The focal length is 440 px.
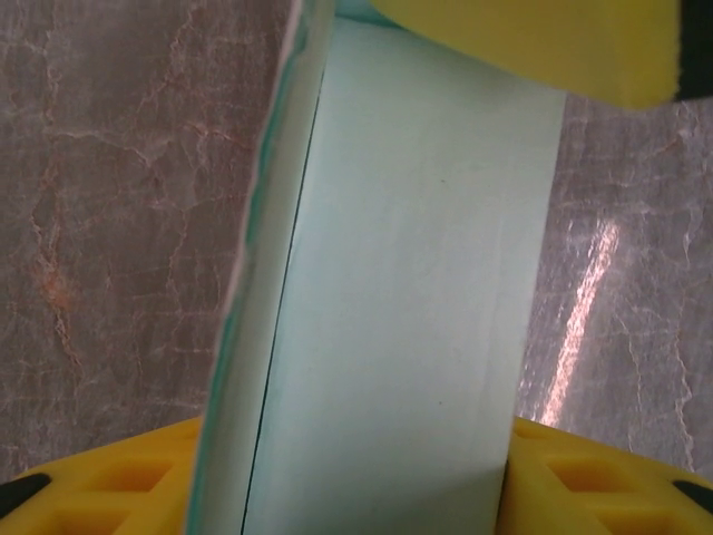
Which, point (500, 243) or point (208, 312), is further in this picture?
point (208, 312)

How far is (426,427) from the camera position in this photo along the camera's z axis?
2.61 inches

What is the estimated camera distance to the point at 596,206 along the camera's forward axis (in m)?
0.175

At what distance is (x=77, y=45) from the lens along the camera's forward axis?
0.174 meters

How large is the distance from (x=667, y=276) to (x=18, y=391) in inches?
10.28

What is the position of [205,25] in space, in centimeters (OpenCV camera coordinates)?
(-5.9, -9.8, 17.5)

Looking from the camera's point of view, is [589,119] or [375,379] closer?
[375,379]

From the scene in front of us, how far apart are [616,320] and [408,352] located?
5.73 inches

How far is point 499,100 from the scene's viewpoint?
67 mm

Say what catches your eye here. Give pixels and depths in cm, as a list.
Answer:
- box [412,279]: 6.7 cm

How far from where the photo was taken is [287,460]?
0.065m

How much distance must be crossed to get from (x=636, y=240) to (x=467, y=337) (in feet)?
0.482

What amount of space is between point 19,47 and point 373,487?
0.212 m

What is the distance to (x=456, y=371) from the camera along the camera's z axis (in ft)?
0.219

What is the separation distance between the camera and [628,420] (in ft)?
0.566

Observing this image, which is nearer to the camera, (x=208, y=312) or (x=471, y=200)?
(x=471, y=200)

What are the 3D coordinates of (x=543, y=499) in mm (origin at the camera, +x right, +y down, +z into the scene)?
(26, 31, 58)

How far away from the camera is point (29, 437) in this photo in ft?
0.555
